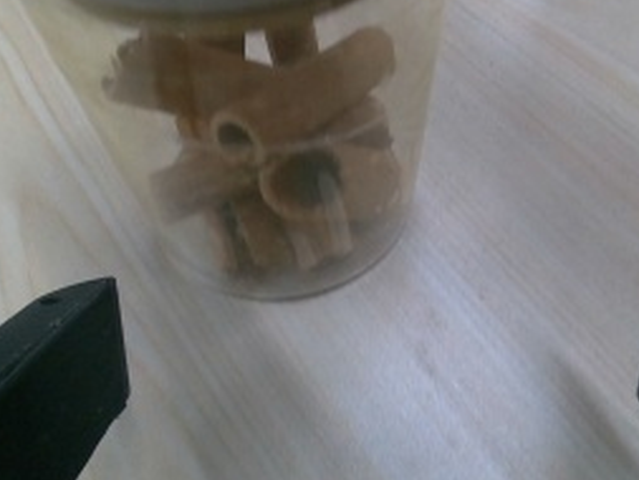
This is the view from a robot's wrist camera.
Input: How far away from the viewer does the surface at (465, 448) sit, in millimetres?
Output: around 105 millimetres
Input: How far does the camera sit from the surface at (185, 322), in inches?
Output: around 4.8 inches
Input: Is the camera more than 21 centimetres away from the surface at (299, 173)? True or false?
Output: false
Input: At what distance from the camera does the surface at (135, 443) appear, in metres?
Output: around 0.109 metres
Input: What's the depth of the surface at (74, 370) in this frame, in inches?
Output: around 2.9 inches
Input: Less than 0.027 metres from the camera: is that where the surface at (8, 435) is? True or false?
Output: false
